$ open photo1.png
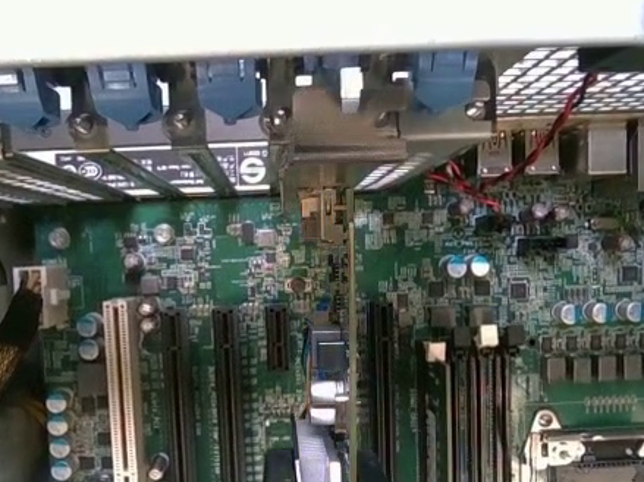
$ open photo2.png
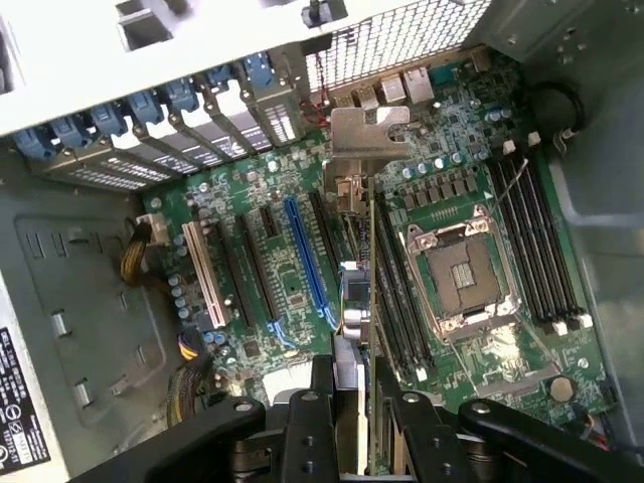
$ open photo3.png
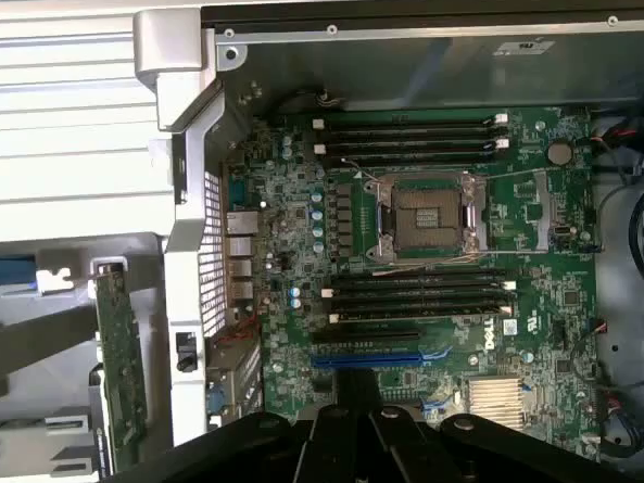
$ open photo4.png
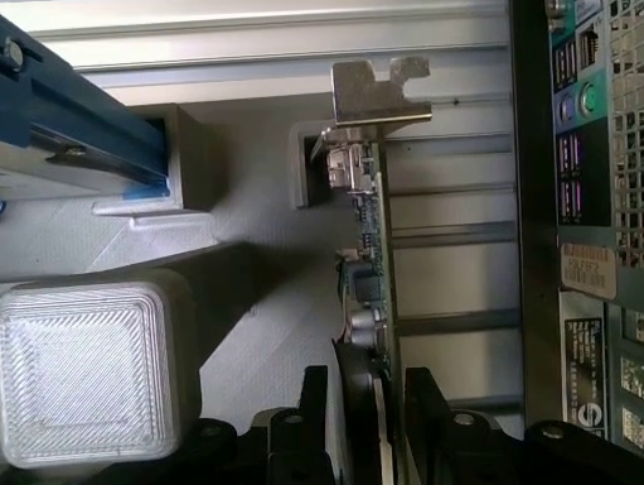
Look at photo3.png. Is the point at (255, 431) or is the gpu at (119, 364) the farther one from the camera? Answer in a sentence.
Out of the point at (255, 431) and the gpu at (119, 364), the one further from the camera is the gpu at (119, 364).
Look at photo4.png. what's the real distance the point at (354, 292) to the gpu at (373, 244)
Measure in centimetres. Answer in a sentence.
The segment joining the point at (354, 292) and the gpu at (373, 244) has a length of 1.6 cm.
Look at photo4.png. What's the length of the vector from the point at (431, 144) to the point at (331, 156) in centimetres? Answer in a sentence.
The actual distance between the point at (431, 144) and the point at (331, 156) is close to 8.1 cm.
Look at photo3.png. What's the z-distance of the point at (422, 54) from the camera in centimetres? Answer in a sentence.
The camera sees the point at (422, 54) at a depth of 25.6 cm.
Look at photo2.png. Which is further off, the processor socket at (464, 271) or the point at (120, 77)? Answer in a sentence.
Looking at the processor socket at (464, 271) and the point at (120, 77), the one further back is the processor socket at (464, 271).
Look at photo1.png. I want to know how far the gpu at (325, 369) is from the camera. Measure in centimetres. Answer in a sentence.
Along the camera's viewing axis, the gpu at (325, 369) is 14.4 cm out.
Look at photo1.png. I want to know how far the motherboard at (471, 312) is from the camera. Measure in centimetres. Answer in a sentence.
The scene depth at the motherboard at (471, 312) is 23.3 cm.
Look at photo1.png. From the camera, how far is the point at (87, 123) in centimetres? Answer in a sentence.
The distance from the camera to the point at (87, 123) is 11.8 cm.
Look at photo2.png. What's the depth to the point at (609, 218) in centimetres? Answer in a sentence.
The camera sees the point at (609, 218) at a depth of 26.9 cm.
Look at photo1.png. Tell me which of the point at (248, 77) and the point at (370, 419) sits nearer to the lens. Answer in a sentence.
Comparing how far the point at (248, 77) and the point at (370, 419) are from the camera, the nearer is the point at (248, 77).
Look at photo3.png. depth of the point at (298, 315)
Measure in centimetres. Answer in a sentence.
The point at (298, 315) is at a depth of 35.7 cm.
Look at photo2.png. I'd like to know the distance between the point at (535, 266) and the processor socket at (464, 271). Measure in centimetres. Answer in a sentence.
A string stretched from the point at (535, 266) to the processor socket at (464, 271) would measure 5.6 cm.
